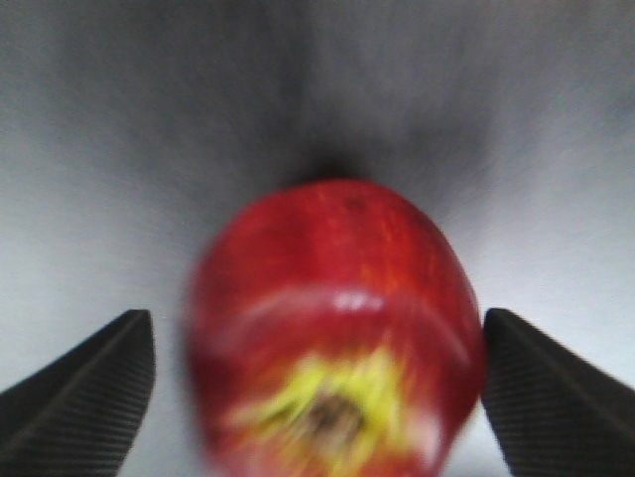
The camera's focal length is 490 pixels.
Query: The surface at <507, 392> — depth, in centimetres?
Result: From the viewpoint of this photo, the surface at <507, 392> is 8.3cm away.
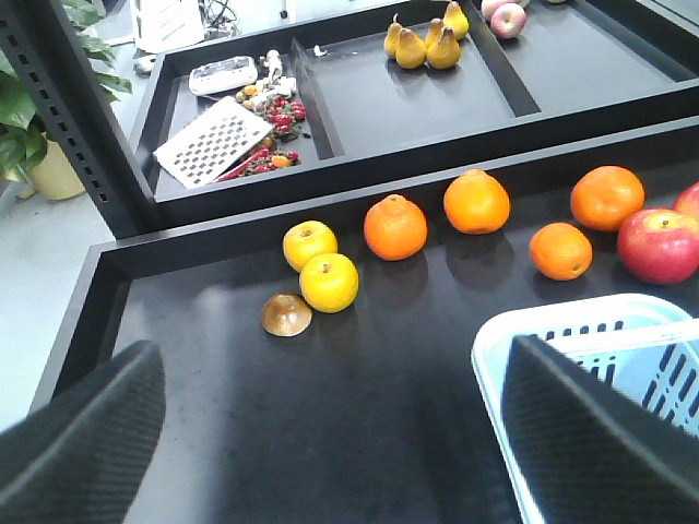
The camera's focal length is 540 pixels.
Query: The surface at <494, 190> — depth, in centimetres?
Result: From the viewpoint of this photo, the surface at <494, 190> is 76.9cm away.
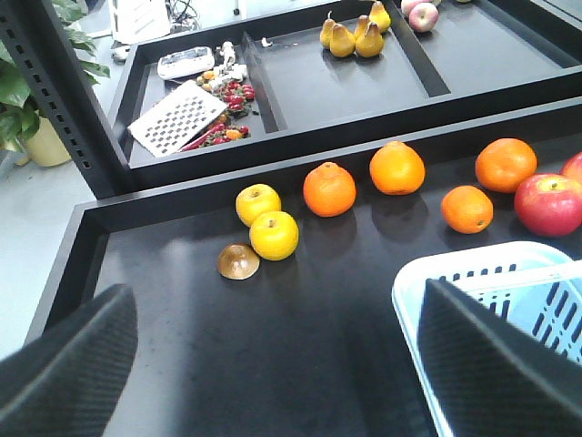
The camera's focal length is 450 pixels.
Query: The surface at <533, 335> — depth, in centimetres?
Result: From the viewpoint of this photo, the surface at <533, 335> is 55.8cm away.
